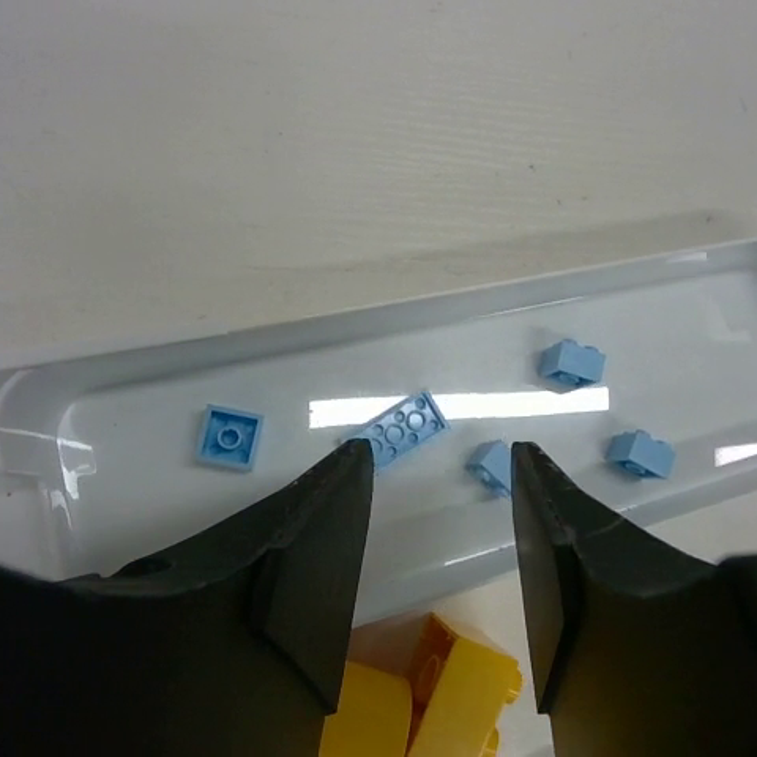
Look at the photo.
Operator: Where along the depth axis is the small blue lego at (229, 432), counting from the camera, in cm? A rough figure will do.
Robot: 18 centimetres
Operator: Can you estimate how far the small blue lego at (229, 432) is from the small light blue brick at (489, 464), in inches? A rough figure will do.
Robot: 3 inches
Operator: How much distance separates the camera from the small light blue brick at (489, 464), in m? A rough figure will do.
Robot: 0.19 metres
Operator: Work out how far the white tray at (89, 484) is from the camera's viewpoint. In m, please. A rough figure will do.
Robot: 0.17 metres
